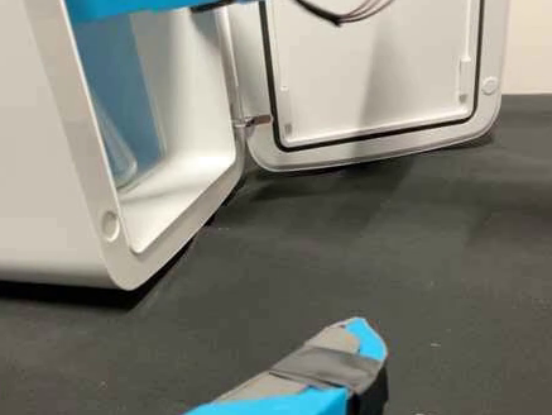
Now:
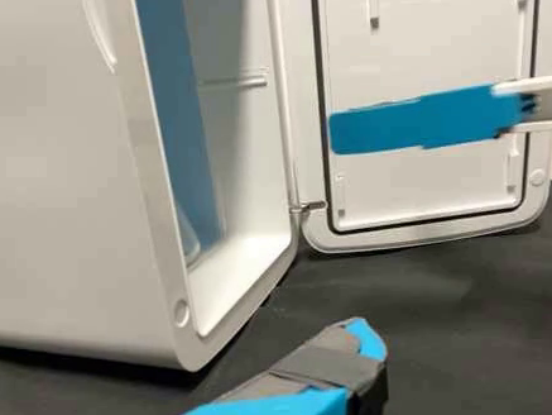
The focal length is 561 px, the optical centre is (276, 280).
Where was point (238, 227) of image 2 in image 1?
[178, 145]
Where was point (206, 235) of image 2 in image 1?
[145, 155]
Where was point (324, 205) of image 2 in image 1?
[269, 119]
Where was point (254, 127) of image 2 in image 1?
[189, 30]
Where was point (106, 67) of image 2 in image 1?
out of view
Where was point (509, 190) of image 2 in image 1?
[461, 100]
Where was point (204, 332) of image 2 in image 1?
[139, 249]
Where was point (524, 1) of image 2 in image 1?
out of view
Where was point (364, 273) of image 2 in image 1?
[313, 191]
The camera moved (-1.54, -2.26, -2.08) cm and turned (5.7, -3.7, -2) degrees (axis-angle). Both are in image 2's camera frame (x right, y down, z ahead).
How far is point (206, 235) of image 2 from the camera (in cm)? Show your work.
In image 1: (145, 155)
Lens distortion: small
With the camera's turn undone = (145, 155) rotated by (-5.7, 3.7, 2) degrees = (188, 210)
Parallax in y = 210 - 235 = -25 px
Pixels from centre = 210 - 280 = -70 px
Depth = (focal length · move down - pixels from centre · move ahead) / parallax = (561 · (-2.26) - (-70) · (-2.08)) / (-25) = (-1267.86 - 145.6) / (-25) = -1413.46 / (-25) = 56.5 cm
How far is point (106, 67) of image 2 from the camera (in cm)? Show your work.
In image 1: out of view, so can't triangulate
Depth ≈ 30.3 cm
